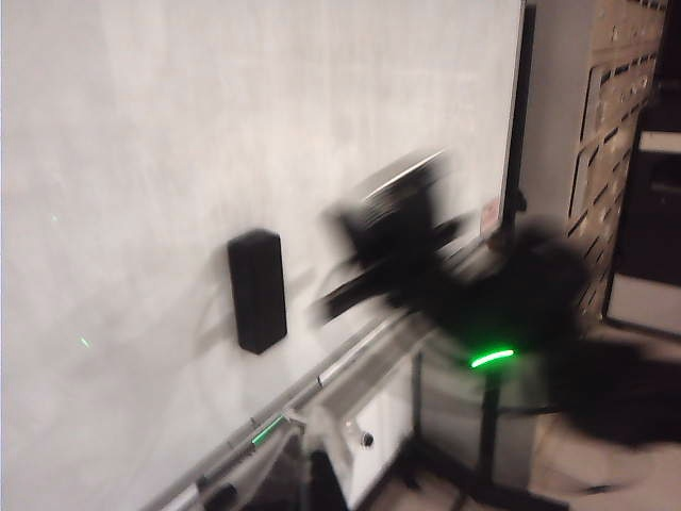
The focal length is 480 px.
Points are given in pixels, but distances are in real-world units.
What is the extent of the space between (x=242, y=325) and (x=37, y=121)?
0.259 m

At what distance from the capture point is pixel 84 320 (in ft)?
1.183

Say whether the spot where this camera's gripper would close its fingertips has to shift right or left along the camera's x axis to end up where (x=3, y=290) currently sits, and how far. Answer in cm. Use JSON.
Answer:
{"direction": "left", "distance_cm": 21.3}

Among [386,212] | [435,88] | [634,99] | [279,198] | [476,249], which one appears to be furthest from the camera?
[634,99]

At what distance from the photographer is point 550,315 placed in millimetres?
318

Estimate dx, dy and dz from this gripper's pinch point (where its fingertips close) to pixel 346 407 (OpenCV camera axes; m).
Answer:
(0.005, 0.143, 0.485)

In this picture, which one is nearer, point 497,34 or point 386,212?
point 386,212

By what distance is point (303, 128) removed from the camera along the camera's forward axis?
492mm

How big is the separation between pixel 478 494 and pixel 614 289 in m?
1.187

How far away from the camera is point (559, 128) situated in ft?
3.294

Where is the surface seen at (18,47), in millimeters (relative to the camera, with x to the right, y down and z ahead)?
(-195, -123, 283)

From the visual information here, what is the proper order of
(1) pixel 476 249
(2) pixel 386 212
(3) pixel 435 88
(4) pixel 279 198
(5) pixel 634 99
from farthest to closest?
(5) pixel 634 99
(1) pixel 476 249
(3) pixel 435 88
(4) pixel 279 198
(2) pixel 386 212

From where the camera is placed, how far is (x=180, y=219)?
1.324 ft

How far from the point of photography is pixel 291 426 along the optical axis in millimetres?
576

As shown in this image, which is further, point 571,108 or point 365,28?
point 571,108

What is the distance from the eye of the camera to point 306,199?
0.523 meters

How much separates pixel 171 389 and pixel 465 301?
10.96 inches

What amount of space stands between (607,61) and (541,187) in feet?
1.062

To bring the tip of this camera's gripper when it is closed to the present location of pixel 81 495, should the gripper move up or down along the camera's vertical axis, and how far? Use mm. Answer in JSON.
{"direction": "down", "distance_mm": 156}

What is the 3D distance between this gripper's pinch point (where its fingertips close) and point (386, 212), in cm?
24.9

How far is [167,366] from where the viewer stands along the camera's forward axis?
17.00 inches

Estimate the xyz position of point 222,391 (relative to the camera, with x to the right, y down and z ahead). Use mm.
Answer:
(-129, 137, 495)

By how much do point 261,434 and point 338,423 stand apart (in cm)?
9.1

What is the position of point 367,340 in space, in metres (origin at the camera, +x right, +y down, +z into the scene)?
(0.026, 0.120, 0.692)

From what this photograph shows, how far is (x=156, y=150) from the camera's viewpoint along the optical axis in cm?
37.1

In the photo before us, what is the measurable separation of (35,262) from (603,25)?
107.4 centimetres

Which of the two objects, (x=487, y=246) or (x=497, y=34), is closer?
(x=497, y=34)
